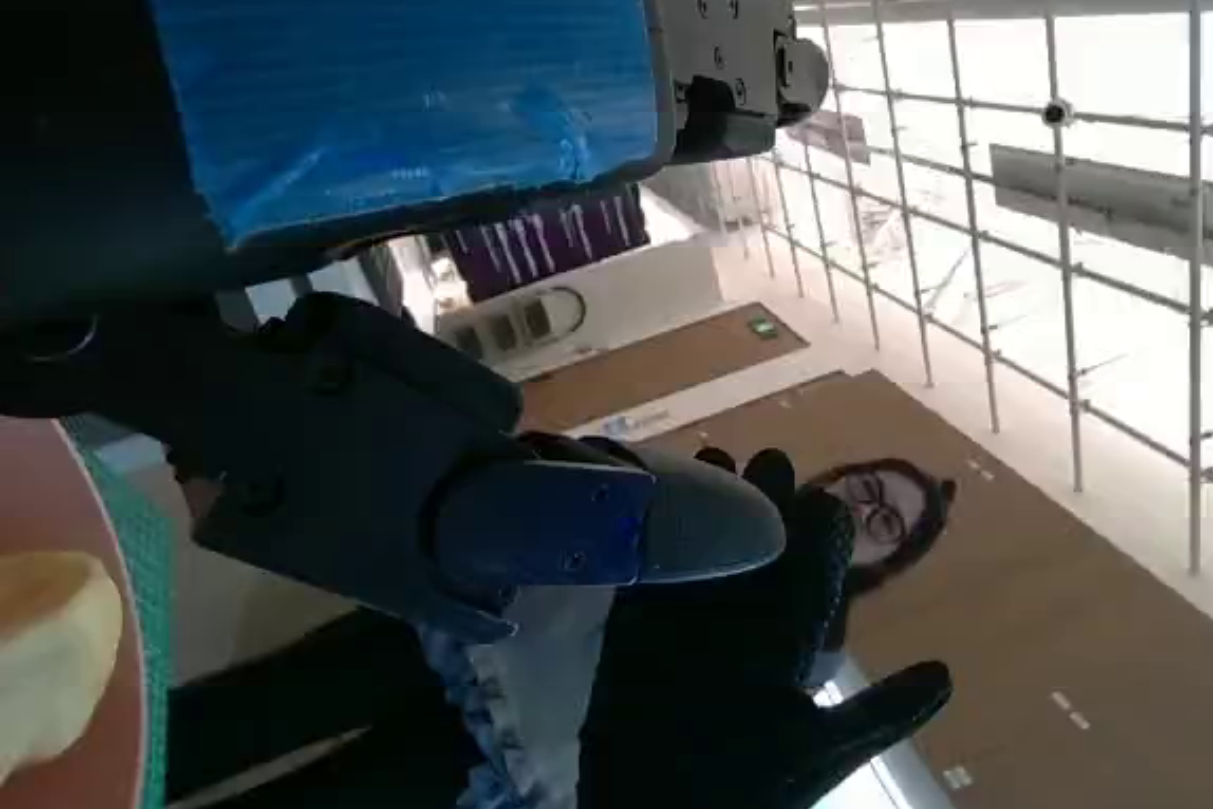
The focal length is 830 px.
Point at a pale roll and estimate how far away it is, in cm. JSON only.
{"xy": [47, 664], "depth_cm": 21.7}
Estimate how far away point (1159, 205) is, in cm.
277.8
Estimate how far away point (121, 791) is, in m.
0.249
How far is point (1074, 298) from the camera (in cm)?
333.5
